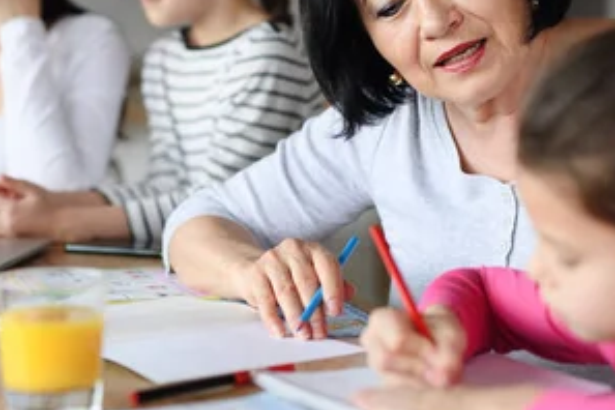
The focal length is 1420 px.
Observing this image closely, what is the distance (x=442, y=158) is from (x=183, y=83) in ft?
2.65

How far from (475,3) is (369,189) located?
0.29 metres

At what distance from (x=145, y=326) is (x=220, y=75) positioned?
961mm

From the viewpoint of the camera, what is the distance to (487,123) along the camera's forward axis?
5.18 ft

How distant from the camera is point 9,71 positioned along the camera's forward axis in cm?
234

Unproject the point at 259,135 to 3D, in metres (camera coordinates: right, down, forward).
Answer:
(-0.07, -0.10, 2.08)

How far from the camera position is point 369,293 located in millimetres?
2249

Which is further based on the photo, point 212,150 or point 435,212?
point 212,150

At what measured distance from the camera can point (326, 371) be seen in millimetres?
1143

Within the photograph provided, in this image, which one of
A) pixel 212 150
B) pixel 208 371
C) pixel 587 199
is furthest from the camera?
pixel 212 150

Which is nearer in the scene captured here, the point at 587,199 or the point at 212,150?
the point at 587,199

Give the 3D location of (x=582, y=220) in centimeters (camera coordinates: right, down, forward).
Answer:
(18, 1, 93)

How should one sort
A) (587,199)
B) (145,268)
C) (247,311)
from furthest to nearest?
(145,268) → (247,311) → (587,199)

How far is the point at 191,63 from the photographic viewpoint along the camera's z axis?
2301 mm

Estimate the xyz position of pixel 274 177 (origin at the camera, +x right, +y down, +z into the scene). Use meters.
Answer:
(-0.04, -0.03, 1.66)

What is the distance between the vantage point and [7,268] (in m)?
1.66

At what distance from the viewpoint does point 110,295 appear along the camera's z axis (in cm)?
144

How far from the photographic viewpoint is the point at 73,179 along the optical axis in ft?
7.67

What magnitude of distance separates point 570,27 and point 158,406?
2.55ft

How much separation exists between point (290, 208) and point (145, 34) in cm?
329

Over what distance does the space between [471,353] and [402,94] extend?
53cm

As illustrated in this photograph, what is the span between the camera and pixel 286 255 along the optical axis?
1337 mm
